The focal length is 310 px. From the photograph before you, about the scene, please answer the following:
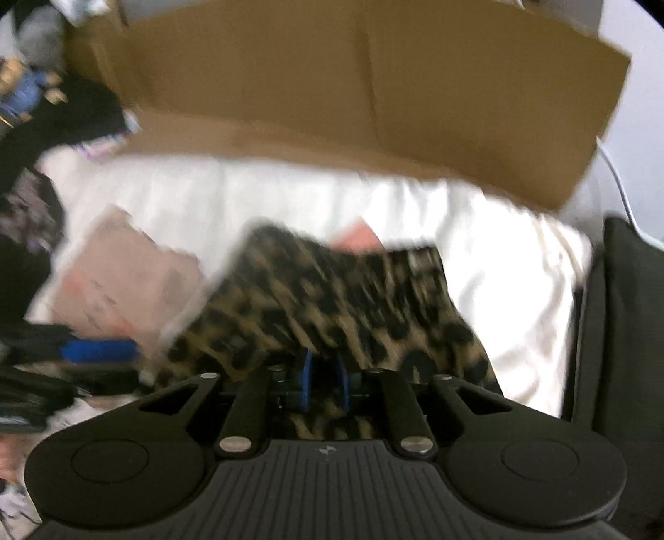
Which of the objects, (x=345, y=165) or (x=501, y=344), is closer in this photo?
(x=501, y=344)

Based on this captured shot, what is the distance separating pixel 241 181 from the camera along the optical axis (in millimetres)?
318

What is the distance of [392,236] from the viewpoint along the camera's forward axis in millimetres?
266

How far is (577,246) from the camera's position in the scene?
0.230 meters

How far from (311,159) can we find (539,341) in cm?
32.1

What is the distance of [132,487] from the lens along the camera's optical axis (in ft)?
0.127

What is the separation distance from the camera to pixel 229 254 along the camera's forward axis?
26.4 centimetres

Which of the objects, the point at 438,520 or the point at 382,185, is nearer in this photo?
the point at 438,520

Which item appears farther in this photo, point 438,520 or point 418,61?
point 418,61

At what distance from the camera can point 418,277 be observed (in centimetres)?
16.6

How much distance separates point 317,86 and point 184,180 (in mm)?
201

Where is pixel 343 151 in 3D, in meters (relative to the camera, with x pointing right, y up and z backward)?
(0.019, 0.165, -0.371)

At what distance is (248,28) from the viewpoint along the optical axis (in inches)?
11.50

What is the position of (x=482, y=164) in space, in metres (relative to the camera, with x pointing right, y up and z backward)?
(0.172, 0.129, -0.296)

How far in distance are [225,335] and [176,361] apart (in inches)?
1.43

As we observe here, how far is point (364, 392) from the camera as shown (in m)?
0.087

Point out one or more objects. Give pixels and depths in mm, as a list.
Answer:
- white bedsheet (511, 291): 220 mm
- brown cardboard box (374, 96): 300 mm
- blurred leopard-print fabric garment (332, 291): 180 mm

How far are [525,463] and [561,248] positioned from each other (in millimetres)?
272
